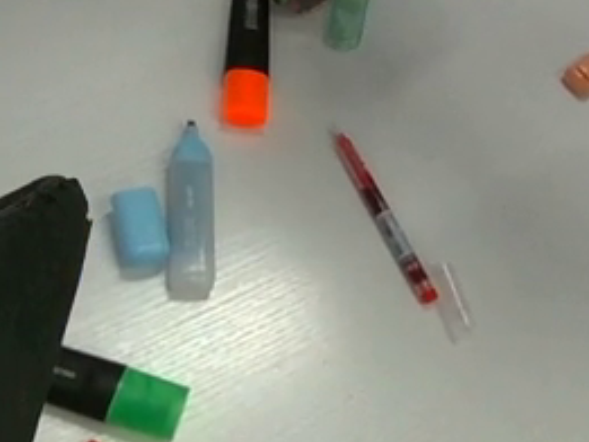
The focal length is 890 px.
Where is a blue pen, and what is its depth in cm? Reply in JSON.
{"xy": [188, 172], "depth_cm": 48.2}
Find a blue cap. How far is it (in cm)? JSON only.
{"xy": [138, 228], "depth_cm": 44.9}
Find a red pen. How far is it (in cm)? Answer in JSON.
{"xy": [375, 201], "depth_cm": 51.4}
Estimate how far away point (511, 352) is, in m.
0.492
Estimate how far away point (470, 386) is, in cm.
47.2
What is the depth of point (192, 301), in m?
0.452
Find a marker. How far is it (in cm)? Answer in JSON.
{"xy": [98, 389], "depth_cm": 39.8}
